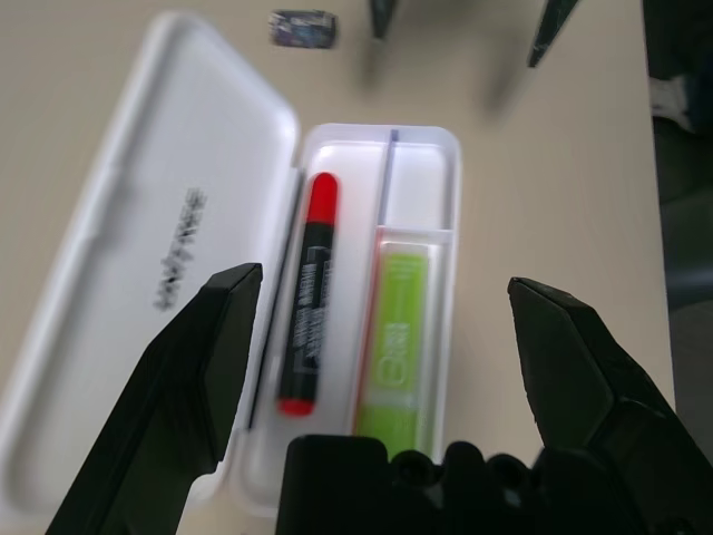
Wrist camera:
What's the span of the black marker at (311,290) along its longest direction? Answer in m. 0.124 metres
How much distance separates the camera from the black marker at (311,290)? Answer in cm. 21.4 centimetres
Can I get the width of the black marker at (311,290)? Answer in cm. 1.5 centimetres
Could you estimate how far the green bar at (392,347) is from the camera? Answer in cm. 20.2 centimetres
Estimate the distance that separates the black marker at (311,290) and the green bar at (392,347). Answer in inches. 1.9 inches
